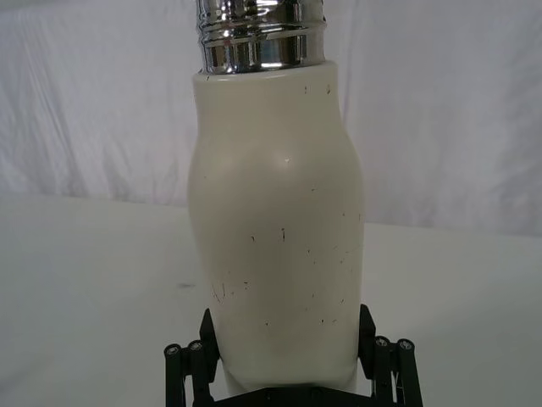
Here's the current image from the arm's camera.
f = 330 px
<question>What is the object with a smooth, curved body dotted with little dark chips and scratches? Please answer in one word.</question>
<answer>Thermos</answer>
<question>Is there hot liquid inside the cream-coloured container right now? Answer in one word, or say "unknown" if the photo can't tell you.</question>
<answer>Unknown</answer>
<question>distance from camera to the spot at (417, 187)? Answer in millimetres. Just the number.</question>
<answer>441</answer>
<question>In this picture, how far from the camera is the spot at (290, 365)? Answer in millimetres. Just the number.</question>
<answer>135</answer>
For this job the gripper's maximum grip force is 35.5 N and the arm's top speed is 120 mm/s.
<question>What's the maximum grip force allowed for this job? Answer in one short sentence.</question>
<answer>The maximum grip force is 35.5 N.</answer>
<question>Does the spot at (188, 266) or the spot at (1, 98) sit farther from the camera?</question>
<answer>spot at (1, 98)</answer>
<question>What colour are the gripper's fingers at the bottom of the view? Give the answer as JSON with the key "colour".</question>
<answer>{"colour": "black"}</answer>
